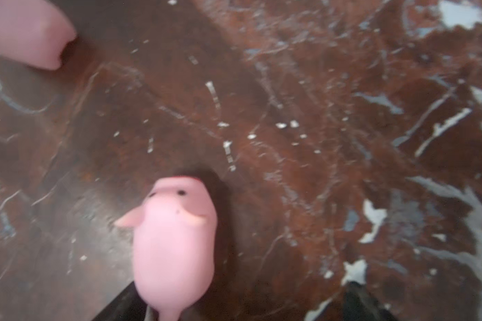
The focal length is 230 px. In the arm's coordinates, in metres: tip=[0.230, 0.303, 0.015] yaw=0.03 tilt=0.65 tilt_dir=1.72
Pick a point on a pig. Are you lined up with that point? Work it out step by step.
Pig: at (174, 219)
Going straight down, the gripper lands at: (240, 286)
Gap right in the image ~ -0.020 m
Gap up in the image ~ 0.028 m
Image right, in the arm's axes = (cos(yaw), sin(yaw)) = (cos(0.03), sin(0.03)) = (1.000, 0.030)
Image up, in the arm's axes = (-sin(yaw), cos(yaw)) = (-0.030, 1.000)
Move = gap right * image right + gap up * image up = -0.020 * (1.000, 0.030) + 0.028 * (-0.030, 1.000) = (-0.021, 0.027) m
New position = tip + move = (0.230, 0.303) + (-0.021, 0.027) = (0.209, 0.330) m
Distance to move = sqrt((-0.021)**2 + 0.027**2) = 0.034 m
Lined up (within 0.02 m)? 0.034 >= 0.02, so no
